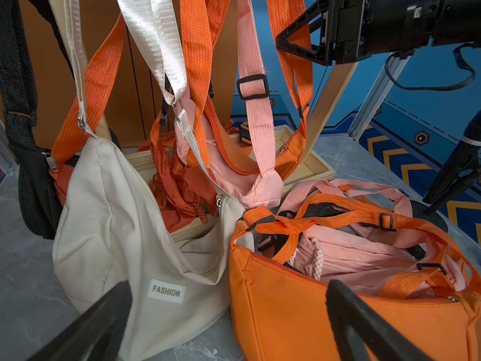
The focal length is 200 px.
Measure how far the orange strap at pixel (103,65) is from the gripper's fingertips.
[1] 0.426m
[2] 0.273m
2
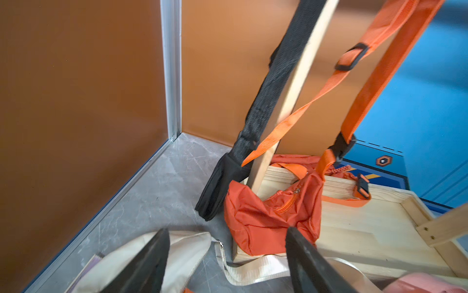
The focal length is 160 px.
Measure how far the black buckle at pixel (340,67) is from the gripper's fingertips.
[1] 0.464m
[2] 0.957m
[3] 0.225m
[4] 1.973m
3
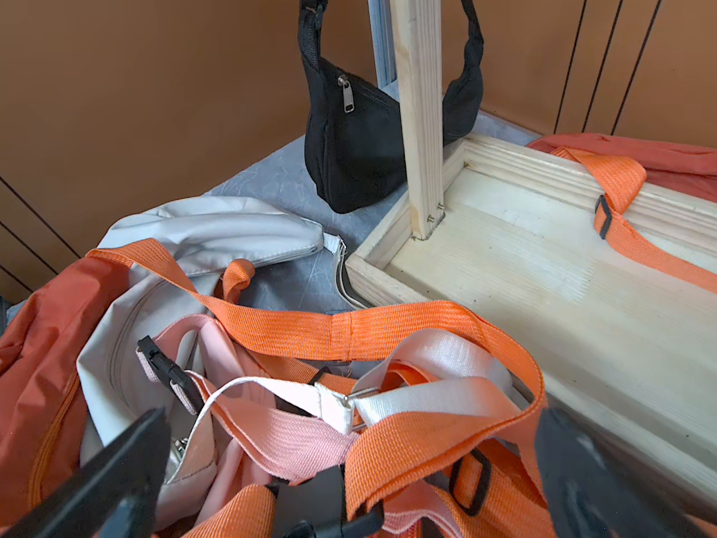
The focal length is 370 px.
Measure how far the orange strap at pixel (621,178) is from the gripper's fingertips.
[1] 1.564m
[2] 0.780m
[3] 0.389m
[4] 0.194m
3
